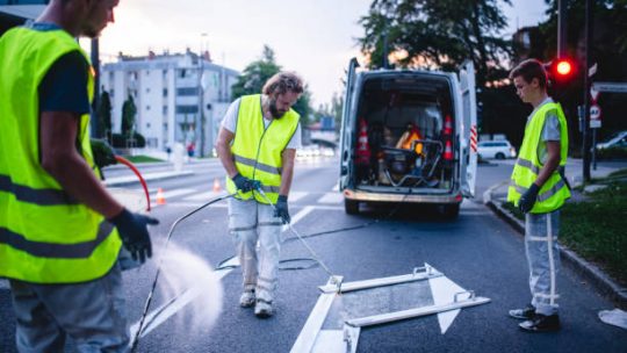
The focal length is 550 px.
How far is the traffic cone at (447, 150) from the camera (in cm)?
1025.0
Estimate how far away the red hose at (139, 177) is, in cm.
255.1
